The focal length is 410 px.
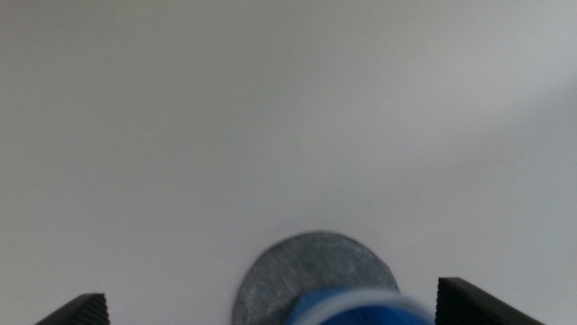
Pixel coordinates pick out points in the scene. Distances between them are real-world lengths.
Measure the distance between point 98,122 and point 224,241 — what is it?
8.2 cm

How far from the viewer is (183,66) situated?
0.20 meters

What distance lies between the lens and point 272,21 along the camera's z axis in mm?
202

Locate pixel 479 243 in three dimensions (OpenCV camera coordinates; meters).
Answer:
(0.093, 0.039, 0.205)

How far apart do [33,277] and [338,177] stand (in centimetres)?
15.0

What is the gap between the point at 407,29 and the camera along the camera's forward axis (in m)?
0.21

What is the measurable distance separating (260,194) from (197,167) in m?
0.03

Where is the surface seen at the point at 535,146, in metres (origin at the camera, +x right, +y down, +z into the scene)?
(0.123, -0.009, 0.208)

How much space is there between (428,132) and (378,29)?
0.06 m

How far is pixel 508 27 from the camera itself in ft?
0.68

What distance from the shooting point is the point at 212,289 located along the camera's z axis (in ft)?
0.64

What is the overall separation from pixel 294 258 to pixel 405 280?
0.186 feet

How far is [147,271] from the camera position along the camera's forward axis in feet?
0.63

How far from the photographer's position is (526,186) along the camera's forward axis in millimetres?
207

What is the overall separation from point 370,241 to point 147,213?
10.9 centimetres

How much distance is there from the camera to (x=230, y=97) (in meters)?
0.20

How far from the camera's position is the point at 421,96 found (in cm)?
20.6

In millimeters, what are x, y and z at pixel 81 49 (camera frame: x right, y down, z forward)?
(-101, -55, 196)
